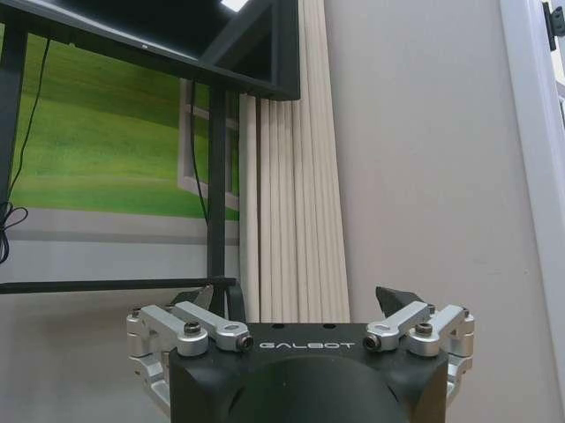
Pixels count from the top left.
Query: Give me the depth of the spot at (395, 28). Reply in plain English.
Result: Depth: 1116 mm.
Query: Give me the depth of the spot at (237, 122). Reply in plain English.
Result: Depth: 1232 mm.
Query: Give me the depth of the spot at (193, 142). Reply in plain English.
Result: Depth: 1145 mm.
Query: Give me the depth of the spot at (287, 82). Reply in plain English.
Result: Depth: 1092 mm.
Query: Give me the depth of the spot at (244, 233). Reply in plain English.
Result: Depth: 1075 mm.
Query: Give me the depth of the spot at (284, 263). Reply in plain English.
Result: Depth: 1076 mm.
Query: Find the depth of the spot at (179, 204). Reply in plain English.
Result: Roughly 1088 mm.
